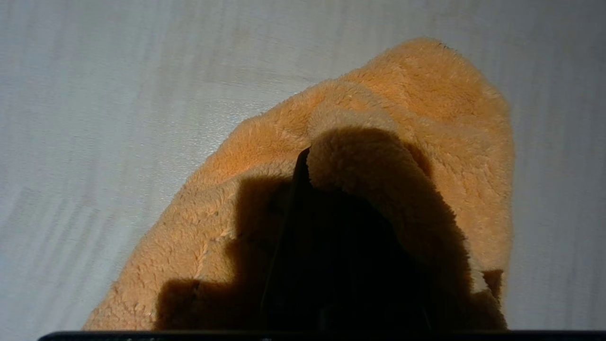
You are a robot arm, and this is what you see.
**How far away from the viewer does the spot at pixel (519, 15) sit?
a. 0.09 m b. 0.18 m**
b

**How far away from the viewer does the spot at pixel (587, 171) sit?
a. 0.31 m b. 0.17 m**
b

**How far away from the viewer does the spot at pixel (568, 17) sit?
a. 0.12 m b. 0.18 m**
b

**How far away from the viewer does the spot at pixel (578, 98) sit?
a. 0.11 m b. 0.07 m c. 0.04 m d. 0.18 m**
d

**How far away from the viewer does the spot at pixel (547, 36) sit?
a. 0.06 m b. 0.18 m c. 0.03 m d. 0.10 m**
b

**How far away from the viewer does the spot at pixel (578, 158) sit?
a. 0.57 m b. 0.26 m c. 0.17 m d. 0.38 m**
c

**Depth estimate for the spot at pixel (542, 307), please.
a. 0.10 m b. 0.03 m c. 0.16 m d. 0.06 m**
c

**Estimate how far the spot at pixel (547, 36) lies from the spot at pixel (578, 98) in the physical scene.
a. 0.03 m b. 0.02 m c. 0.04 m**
c

